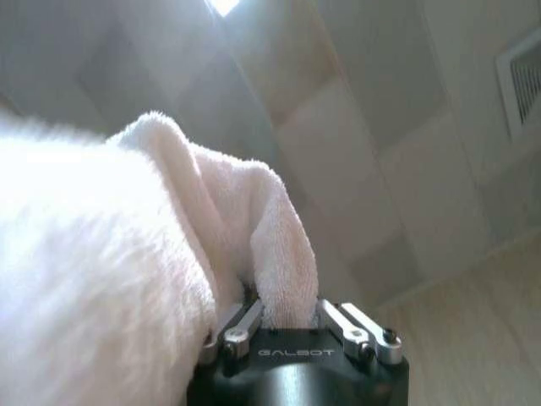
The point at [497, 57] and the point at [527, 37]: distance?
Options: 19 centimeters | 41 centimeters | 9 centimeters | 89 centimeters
9 centimeters

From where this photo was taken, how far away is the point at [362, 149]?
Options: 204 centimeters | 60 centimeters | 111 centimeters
111 centimeters

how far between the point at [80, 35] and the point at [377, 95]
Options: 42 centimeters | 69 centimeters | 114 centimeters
114 centimeters

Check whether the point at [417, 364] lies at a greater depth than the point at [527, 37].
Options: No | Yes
Yes

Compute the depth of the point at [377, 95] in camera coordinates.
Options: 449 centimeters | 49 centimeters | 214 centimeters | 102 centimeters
102 centimeters

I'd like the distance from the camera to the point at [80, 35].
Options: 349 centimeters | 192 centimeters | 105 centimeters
105 centimeters

